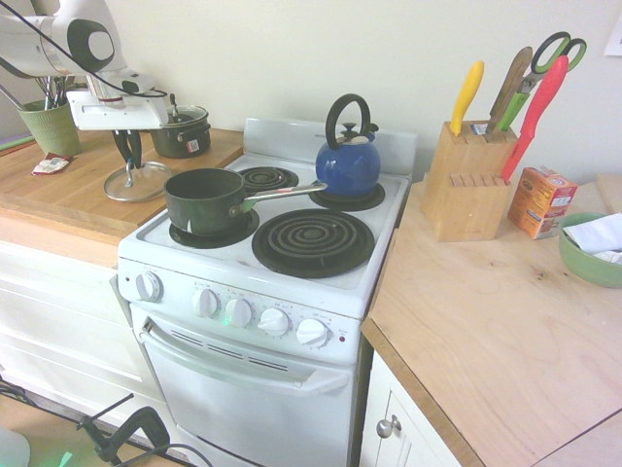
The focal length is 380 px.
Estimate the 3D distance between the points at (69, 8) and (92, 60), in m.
0.093
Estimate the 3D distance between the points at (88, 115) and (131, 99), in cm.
11.4
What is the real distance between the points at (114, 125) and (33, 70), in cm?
17.5
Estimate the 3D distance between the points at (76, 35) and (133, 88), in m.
0.139
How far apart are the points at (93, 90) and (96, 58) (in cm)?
11.3
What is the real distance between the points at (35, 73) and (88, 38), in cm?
12.5
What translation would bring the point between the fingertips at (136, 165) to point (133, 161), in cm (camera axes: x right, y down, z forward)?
0.2, -0.8, -1.9
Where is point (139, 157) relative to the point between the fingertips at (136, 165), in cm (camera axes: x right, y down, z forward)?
1.3, -1.8, -1.3
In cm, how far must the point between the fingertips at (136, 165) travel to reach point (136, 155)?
3.6
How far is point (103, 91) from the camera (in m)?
0.749
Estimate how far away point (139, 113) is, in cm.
79.4
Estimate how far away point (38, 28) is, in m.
0.618
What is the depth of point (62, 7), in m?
0.645
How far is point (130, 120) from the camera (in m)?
0.804
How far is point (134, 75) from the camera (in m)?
0.771
